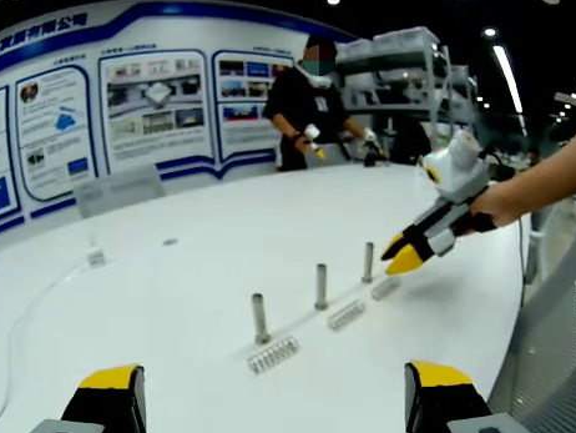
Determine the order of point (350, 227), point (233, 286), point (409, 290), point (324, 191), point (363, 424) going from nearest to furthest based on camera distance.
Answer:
point (363, 424)
point (409, 290)
point (233, 286)
point (350, 227)
point (324, 191)

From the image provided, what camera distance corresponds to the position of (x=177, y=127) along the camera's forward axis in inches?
80.27

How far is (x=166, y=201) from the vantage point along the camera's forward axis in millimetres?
959

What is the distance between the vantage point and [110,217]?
0.82 meters

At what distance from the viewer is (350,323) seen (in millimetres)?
278

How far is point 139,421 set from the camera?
0.06 metres

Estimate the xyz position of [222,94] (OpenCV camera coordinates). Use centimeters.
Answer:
(-58.1, -114.1, 220.7)

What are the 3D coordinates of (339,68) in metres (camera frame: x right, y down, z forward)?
(0.623, -1.749, 2.717)

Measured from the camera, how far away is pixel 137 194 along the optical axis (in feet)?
3.44

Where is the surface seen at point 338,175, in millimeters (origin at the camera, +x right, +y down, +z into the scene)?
(248, -204, 1273)

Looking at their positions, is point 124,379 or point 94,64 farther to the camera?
point 94,64

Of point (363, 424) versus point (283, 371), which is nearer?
point (363, 424)

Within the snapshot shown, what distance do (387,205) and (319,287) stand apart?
518 millimetres

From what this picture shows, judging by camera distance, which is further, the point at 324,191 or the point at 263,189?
the point at 263,189

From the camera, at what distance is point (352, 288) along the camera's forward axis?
1.136 ft

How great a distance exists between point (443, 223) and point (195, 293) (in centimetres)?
34.5

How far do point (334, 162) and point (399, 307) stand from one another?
1445mm

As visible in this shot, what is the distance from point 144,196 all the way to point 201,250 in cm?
76.6

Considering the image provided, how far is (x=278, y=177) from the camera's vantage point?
1266 mm

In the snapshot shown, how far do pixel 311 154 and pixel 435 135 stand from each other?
49.02 inches

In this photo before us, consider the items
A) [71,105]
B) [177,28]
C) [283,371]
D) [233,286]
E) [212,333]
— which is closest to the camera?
[283,371]

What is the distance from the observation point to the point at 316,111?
5.072 ft

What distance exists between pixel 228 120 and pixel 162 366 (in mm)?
2383
